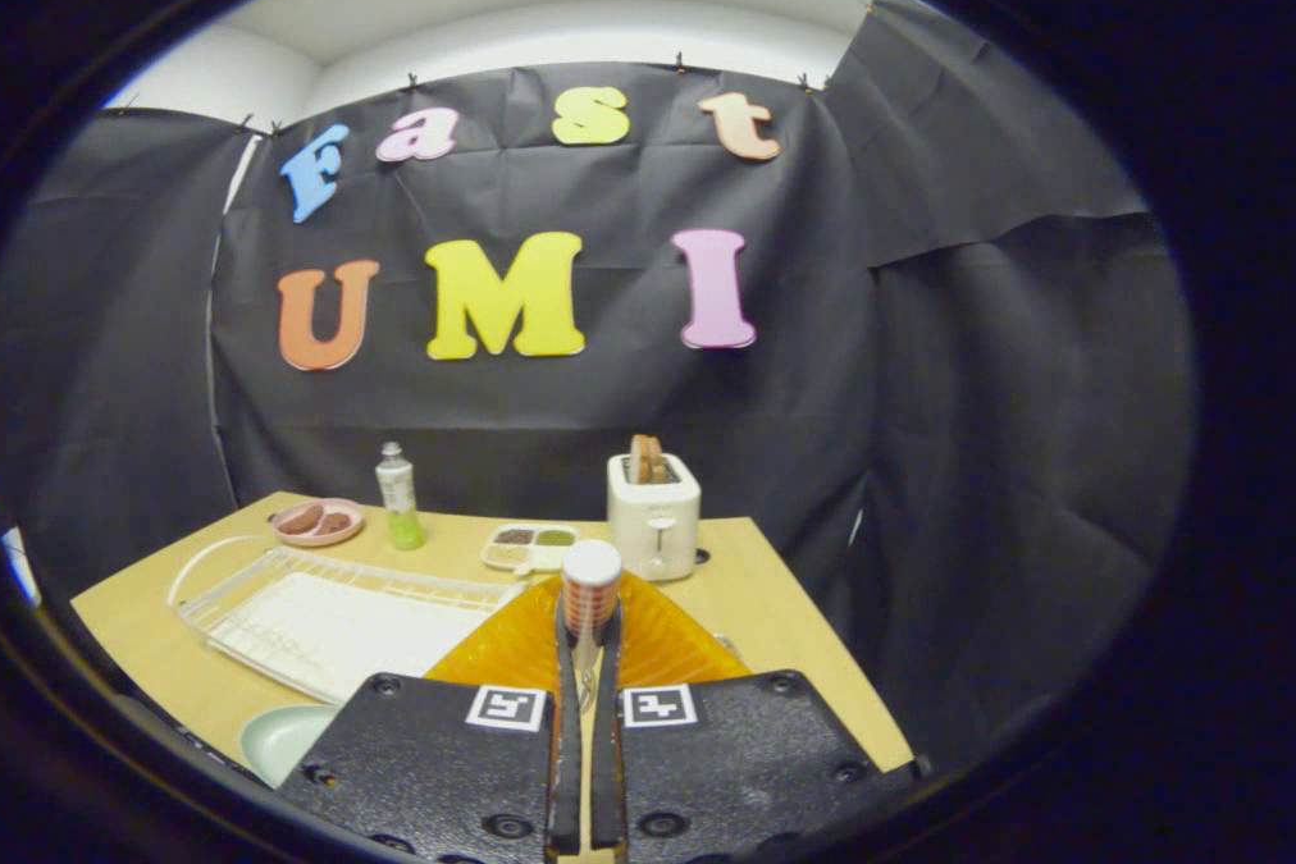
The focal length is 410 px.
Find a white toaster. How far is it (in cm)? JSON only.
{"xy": [651, 507], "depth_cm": 54.4}
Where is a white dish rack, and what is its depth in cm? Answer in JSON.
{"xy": [320, 618], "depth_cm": 39.3}
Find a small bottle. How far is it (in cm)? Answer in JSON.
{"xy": [395, 471], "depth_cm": 61.8}
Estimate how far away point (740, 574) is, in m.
0.552
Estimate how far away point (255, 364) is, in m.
0.811
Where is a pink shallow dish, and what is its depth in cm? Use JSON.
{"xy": [343, 507], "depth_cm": 76.1}
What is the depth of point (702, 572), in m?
0.572
